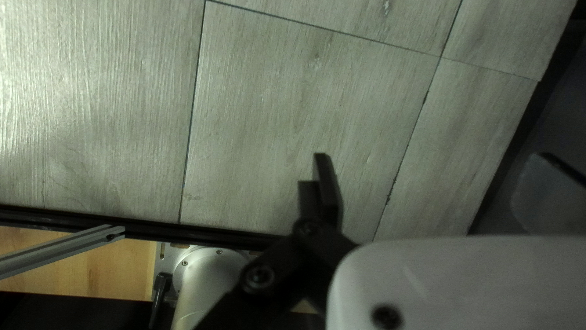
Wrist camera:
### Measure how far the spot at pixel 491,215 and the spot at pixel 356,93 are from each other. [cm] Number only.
32.6

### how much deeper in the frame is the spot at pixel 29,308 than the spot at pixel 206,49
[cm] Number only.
31.3

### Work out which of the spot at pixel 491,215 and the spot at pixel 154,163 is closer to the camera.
spot at pixel 154,163

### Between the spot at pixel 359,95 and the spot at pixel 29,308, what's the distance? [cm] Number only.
81.8

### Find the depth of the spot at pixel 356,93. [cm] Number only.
44.0

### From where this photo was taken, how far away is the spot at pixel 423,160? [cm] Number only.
49.3

